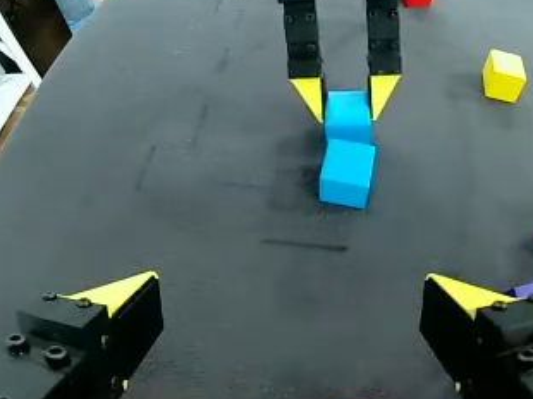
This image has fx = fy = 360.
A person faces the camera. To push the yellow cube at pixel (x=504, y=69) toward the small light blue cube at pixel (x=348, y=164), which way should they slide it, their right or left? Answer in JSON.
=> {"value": "right"}
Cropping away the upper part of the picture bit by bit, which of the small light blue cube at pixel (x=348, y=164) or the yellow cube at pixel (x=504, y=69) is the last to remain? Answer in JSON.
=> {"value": "the small light blue cube"}
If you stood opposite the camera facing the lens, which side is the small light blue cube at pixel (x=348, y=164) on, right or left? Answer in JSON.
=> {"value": "left"}
